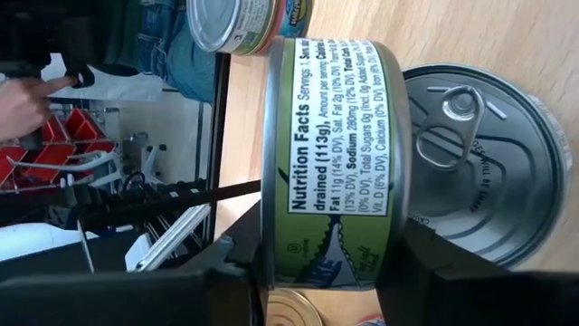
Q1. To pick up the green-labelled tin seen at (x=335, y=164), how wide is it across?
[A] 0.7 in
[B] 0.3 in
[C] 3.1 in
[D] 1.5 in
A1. D

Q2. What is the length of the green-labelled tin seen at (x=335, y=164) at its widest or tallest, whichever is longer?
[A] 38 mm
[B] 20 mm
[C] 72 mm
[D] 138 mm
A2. C

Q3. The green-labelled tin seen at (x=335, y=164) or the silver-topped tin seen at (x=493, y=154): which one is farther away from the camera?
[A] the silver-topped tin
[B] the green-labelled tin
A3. A

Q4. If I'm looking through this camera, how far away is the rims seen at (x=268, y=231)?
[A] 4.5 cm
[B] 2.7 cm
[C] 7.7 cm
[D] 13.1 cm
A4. C

